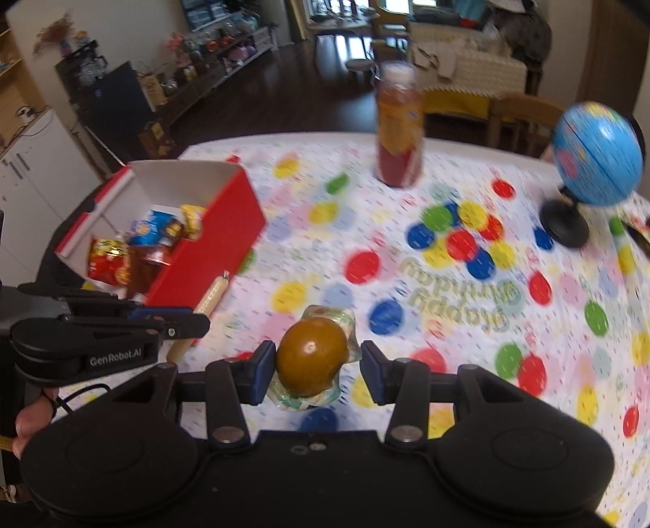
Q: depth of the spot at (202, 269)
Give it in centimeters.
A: 33.1
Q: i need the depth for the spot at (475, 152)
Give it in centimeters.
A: 46.7
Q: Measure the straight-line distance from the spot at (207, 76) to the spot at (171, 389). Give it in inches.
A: 131.1
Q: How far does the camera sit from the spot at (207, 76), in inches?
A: 96.3
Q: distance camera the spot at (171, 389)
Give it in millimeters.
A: 75
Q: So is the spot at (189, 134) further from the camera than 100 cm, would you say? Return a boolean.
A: True
